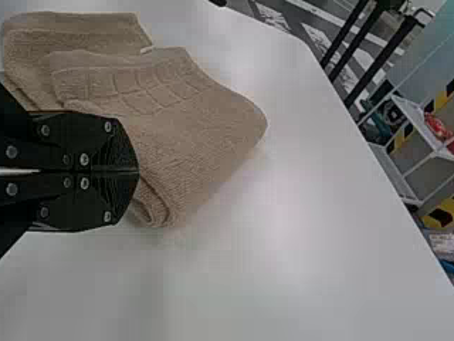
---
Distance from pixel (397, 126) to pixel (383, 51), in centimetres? Around 65.2 cm, point to point.
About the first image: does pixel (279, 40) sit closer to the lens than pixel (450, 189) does yes
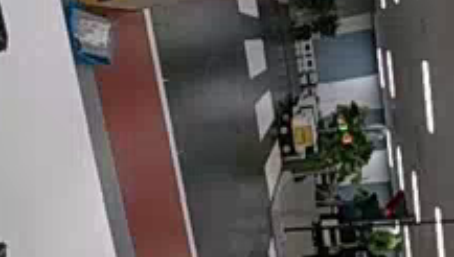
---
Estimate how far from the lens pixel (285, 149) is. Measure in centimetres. Its depth is about 896.1 cm.
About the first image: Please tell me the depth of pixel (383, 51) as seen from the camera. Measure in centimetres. Approximately 190.2 cm.
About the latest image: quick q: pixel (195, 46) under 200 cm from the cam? no
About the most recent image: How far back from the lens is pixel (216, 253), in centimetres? I'd say 390.0 cm.
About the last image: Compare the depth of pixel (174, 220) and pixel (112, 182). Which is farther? Pixel (174, 220) is more distant.
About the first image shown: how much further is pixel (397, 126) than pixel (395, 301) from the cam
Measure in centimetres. My estimate is 199.8 cm.
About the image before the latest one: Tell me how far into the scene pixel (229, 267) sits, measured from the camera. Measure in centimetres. That's 26.0 cm.
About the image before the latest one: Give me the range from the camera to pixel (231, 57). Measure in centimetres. Roughly 53.6 cm from the viewpoint.
